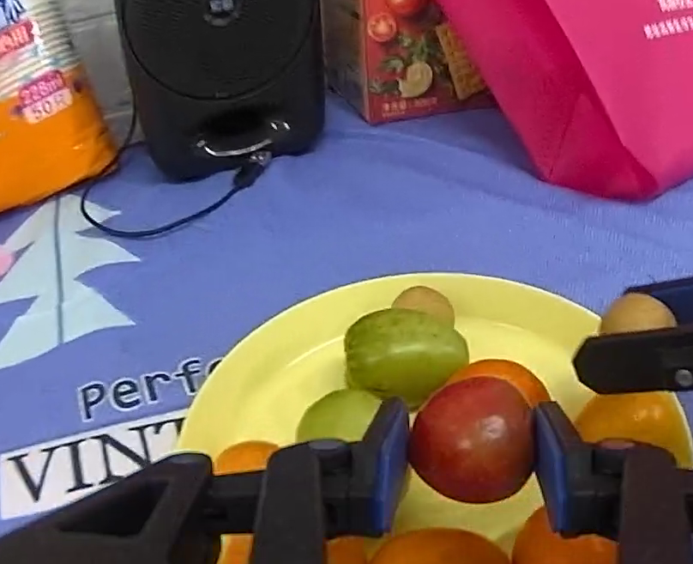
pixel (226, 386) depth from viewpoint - 25.0 cm
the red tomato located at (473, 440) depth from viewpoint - 13.3 cm
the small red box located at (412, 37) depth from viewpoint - 41.7 cm
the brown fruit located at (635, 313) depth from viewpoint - 17.8 cm
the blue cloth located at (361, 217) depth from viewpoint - 35.7 cm
